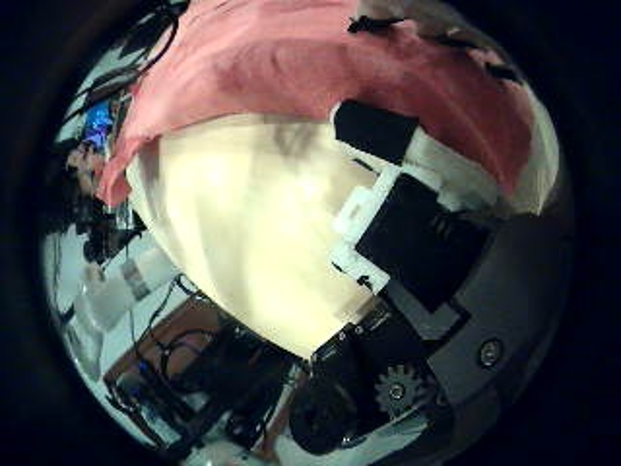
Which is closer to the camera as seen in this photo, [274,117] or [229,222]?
[274,117]

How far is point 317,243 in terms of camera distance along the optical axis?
0.269 ft

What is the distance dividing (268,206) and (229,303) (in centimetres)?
16.2

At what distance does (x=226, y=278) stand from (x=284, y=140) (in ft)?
0.480

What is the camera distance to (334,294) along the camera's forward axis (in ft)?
0.301

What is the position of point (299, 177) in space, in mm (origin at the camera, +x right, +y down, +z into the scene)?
(-3, -26, 71)

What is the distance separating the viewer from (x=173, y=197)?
134mm

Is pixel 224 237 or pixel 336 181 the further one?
pixel 224 237

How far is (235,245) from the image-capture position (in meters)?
0.112

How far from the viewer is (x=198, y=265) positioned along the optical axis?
0.164m

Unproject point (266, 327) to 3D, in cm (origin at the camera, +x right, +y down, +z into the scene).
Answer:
(-4.7, 11.9, 15.3)

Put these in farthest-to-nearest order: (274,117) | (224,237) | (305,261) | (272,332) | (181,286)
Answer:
(181,286) → (272,332) → (224,237) → (305,261) → (274,117)

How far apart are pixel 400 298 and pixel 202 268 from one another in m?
0.212

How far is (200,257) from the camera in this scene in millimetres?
152

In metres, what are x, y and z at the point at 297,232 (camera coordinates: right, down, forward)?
(-0.004, 0.002, 0.084)

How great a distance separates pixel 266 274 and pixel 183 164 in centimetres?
13.0

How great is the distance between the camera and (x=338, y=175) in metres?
0.064

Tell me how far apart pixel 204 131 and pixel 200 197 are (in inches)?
2.19

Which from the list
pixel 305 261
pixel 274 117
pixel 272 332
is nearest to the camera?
pixel 274 117

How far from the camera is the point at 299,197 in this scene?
7.6cm

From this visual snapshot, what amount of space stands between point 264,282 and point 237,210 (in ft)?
0.204

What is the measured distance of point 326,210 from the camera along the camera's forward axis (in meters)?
0.073

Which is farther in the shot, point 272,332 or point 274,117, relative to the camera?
point 272,332
